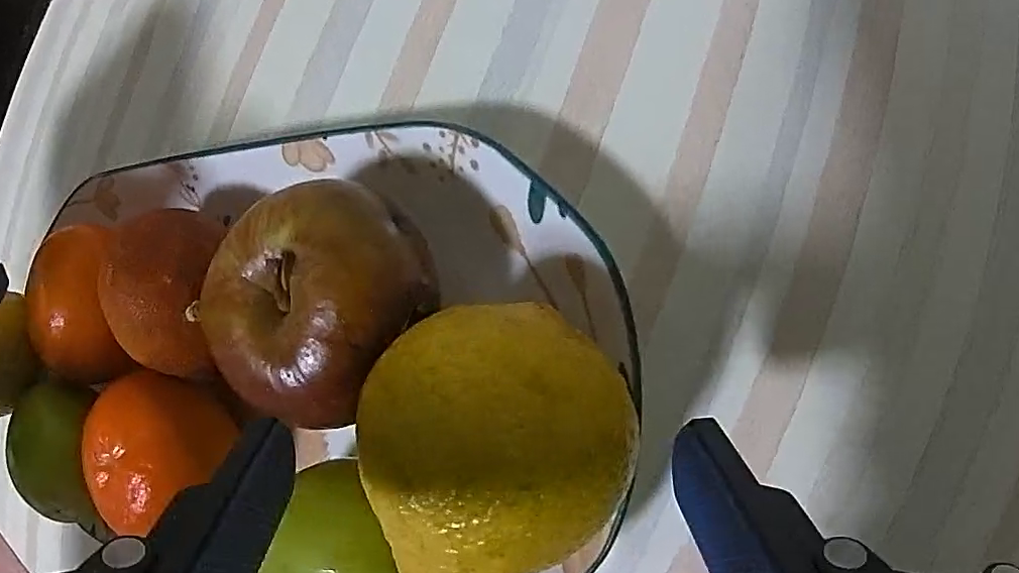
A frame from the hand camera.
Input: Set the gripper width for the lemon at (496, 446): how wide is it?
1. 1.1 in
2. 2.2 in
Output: 2
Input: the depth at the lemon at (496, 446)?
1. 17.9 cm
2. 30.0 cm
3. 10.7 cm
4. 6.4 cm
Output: 3
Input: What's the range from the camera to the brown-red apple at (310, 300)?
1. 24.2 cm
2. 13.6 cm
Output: 2
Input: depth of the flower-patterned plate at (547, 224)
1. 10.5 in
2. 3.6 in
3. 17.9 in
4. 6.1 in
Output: 4
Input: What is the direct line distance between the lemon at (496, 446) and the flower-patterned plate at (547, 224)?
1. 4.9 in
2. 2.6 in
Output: 2
